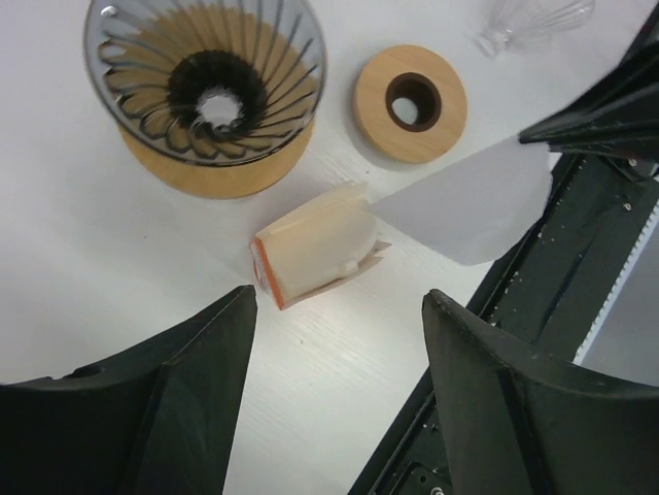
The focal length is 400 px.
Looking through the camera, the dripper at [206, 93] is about 10.1 inches away.
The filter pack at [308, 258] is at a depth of 11.1 inches.
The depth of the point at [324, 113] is 16.1 inches.
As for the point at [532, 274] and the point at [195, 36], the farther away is the point at [532, 274].
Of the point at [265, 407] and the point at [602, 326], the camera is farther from the point at [602, 326].
